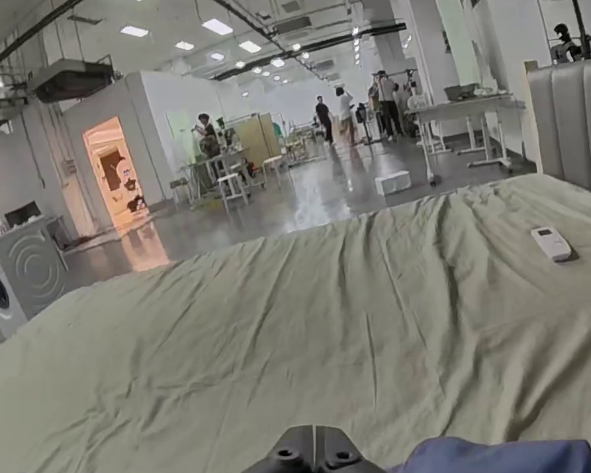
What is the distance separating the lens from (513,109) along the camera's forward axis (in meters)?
3.133

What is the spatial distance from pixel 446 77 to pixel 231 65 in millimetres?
4784

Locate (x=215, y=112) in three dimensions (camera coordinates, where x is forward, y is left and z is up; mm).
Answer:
(7969, 1777, 2752)

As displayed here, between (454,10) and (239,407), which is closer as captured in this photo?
(239,407)

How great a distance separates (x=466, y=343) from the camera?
452 mm

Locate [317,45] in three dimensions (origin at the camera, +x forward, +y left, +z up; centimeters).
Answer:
(737.3, -42.1, 408.1)

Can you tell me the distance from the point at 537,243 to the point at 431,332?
34.4cm

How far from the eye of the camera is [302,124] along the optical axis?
787.9cm

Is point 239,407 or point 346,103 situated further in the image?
point 346,103

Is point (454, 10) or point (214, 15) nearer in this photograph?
point (454, 10)

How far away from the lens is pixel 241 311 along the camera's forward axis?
753 millimetres

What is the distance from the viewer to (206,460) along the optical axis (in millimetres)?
385

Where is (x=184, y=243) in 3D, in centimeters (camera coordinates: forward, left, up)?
(417.3, 126.0, -6.3)

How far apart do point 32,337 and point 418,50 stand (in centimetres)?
623.3

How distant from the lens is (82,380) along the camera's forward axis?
2.115ft

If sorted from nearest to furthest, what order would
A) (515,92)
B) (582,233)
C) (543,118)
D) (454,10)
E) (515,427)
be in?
(515,427) → (582,233) → (543,118) → (515,92) → (454,10)

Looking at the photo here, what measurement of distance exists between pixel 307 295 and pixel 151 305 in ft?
1.524

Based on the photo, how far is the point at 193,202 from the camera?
670.4cm

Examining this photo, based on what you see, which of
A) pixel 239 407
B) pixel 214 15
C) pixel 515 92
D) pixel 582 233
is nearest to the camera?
pixel 239 407

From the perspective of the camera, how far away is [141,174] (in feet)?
24.280

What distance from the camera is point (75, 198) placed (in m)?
7.273

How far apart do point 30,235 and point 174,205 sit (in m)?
4.925

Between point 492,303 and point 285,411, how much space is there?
345 millimetres
